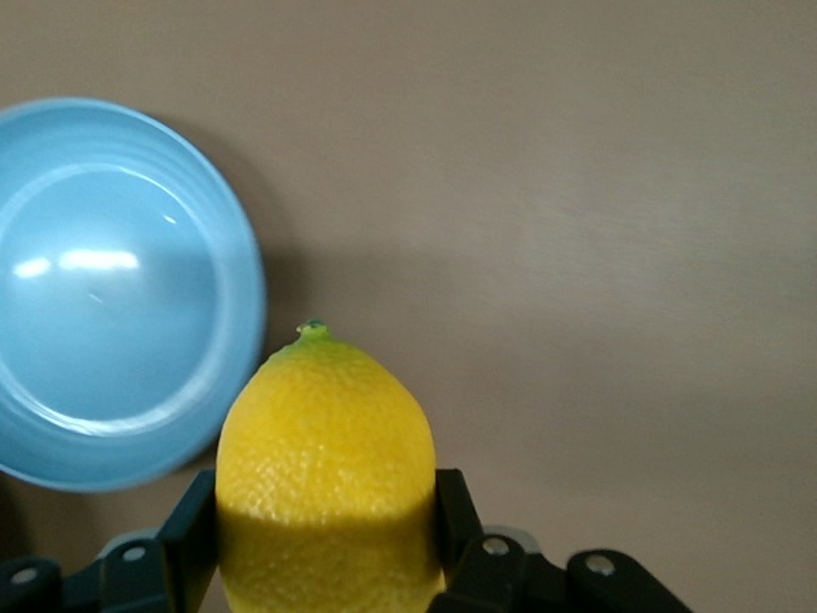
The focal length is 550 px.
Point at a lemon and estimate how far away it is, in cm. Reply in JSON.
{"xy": [326, 461], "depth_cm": 12.4}
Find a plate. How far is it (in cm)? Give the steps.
Pixel: (87, 287)
Edge pixels: (87, 98), (87, 490)
Size in pixels = 490 - 98 = 392 px
True size ≈ 19.8 cm
Distance from the camera = focal length * true size / size in pixels = 550 * 19.8 / 392 = 27.8 cm
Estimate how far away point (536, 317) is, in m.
0.283
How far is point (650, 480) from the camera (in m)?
0.282
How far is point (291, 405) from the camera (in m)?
0.134
